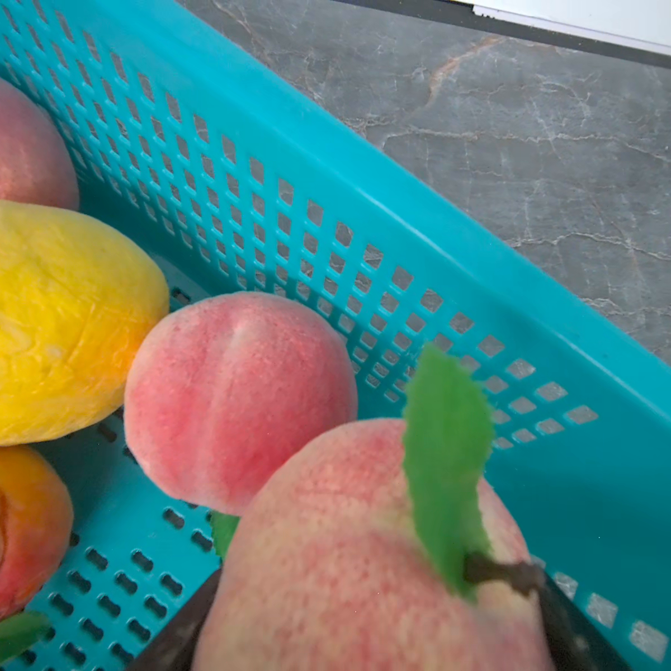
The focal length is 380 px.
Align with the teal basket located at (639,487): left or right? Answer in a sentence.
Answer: Compared with the jaws, the teal basket located at (639,487) is off to the right.
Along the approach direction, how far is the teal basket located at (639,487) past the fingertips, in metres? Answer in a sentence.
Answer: Looking down the gripper's axis, the fingertips are behind the teal basket located at (639,487) by 0.014 m.
